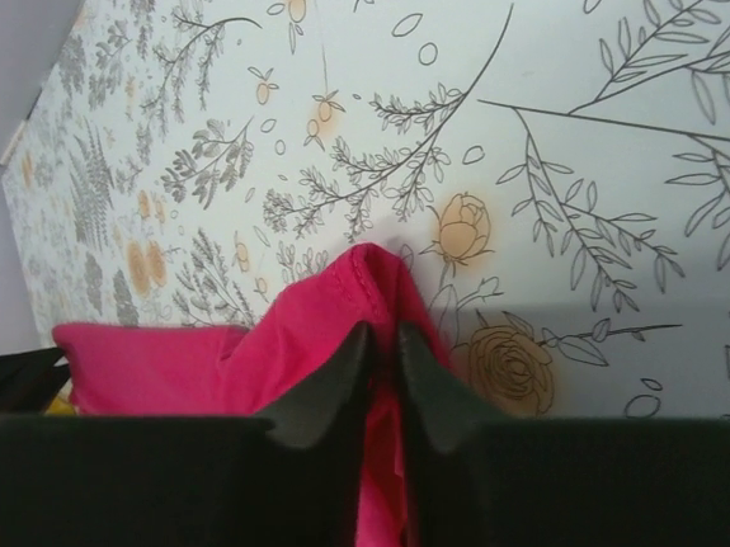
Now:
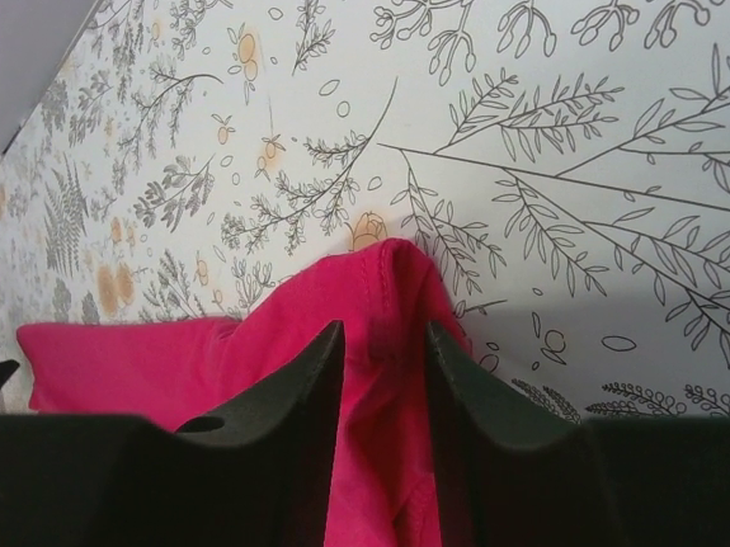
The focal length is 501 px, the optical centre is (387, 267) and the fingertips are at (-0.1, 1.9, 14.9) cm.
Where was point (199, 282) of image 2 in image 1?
[239, 267]
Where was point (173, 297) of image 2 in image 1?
[209, 282]
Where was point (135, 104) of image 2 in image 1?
[157, 59]
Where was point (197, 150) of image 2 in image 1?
[232, 112]
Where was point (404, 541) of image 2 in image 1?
out of view
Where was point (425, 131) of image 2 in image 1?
[557, 81]
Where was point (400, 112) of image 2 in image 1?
[516, 55]
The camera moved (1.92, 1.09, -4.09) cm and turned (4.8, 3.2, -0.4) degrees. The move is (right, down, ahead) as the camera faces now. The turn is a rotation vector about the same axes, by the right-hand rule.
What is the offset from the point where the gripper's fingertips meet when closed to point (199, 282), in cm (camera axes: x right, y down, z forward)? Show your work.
Match in image 1: (239, 267)
Lens distortion: small
Corrected for the turn = (239, 267) rotated by (-4.8, -3.2, 0.4) degrees = (207, 308)
Shift in y = 308 - 282 = 26 px
Pixels from centre = 308 - 267 = 41 px
Depth = (focal length × move down - pixels from centre × move ahead) / shift = (501 × 1.09 - 41 × (-4.09)) / 26 = (546.09 - (-167.69)) / 26 = 713.78 / 26 = 27.5 cm
Right of the camera = (x - centre x) × depth / focal length = (199 - 387) × 27.5 / 501 = -10.3 cm
Down from the camera = (y - centre y) × depth / focal length = (282 - 267) × 27.5 / 501 = 0.8 cm
Offset = (right, down, depth) - fingertips = (-10.3, 0.8, 27.5) - (-0.1, 1.9, 14.9) = (-10.2, -1.1, 12.6) cm
Between the fingers? no
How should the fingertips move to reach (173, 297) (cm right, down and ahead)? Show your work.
Match in image 1: (209, 282)
Lens distortion: small
Corrected for the turn = (209, 282) rotated by (-4.8, -3.2, 0.4) degrees = (175, 324)
Shift in y = 324 - 297 = 27 px
Pixels from centre = 324 - 267 = 57 px
Depth = (focal length × move down - pixels from centre × move ahead) / shift = (501 × 1.09 - 57 × (-4.09)) / 27 = (546.09 - (-233.13)) / 27 = 779.22 / 27 = 28.9 cm
Right of the camera ≈ -12.5 cm
Down from the camera ≈ 1.8 cm
Offset = (right, down, depth) - fingertips = (-12.5, 1.8, 28.9) - (-0.1, 1.9, 14.9) = (-12.4, -0.1, 14.0) cm
Between the fingers? no
